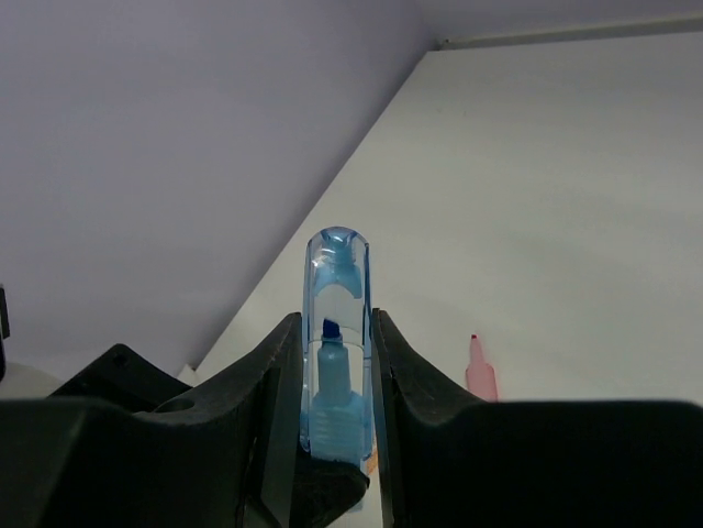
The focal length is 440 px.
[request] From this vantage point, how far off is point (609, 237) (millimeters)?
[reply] 405 millimeters
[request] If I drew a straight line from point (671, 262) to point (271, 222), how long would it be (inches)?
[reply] 22.2 inches
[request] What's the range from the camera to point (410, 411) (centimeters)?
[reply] 6.6 centimeters
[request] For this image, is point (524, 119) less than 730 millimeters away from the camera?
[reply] Yes
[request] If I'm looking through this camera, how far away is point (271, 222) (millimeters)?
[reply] 745 millimeters
